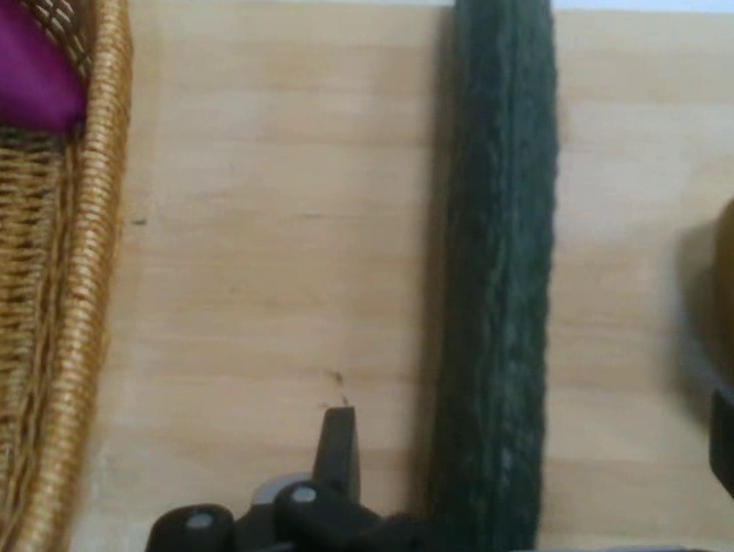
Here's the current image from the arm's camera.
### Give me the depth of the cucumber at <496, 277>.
26.5 cm.

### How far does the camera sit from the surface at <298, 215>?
30.7 cm.

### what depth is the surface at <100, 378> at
28.3 cm.

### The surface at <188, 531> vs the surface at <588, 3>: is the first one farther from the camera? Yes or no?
No.

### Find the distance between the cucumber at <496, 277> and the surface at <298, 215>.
8.4 cm.

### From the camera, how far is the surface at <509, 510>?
24.0 cm.

